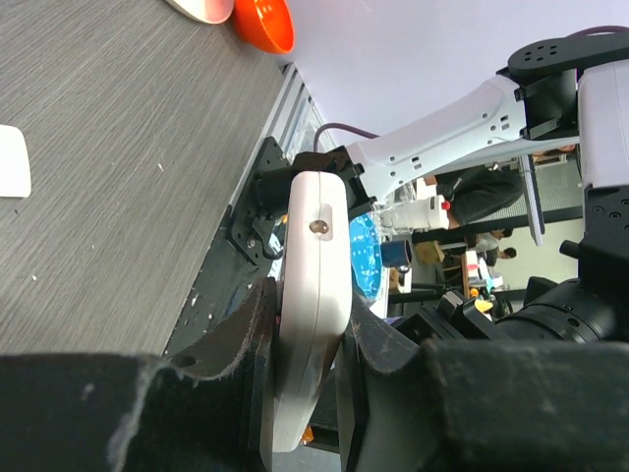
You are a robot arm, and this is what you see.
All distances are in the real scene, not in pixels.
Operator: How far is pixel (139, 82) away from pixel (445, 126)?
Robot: approximately 32.0 centimetres
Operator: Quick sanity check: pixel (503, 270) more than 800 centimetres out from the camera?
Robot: nope
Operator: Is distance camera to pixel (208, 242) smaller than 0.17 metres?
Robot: nope
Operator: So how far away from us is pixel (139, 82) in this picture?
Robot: approximately 37.3 centimetres
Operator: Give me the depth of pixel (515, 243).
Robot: approximately 437.8 centimetres
